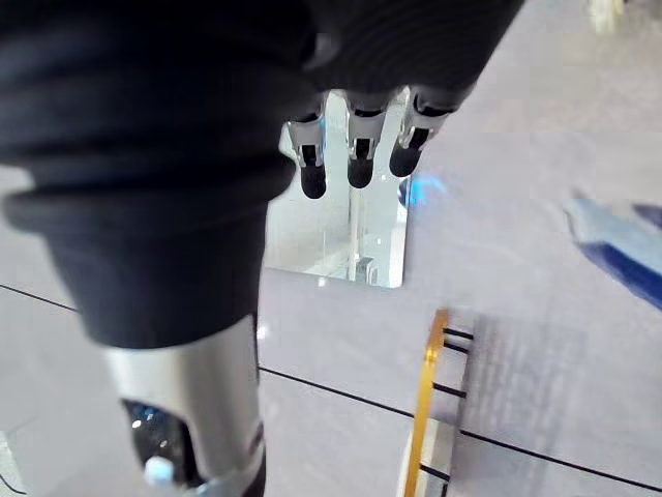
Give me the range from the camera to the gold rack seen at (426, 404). 31.0 cm
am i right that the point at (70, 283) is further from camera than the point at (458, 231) nope
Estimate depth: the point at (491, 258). 36.1 cm
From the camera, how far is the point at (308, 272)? 46.1 cm
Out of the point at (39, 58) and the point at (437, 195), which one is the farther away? the point at (437, 195)
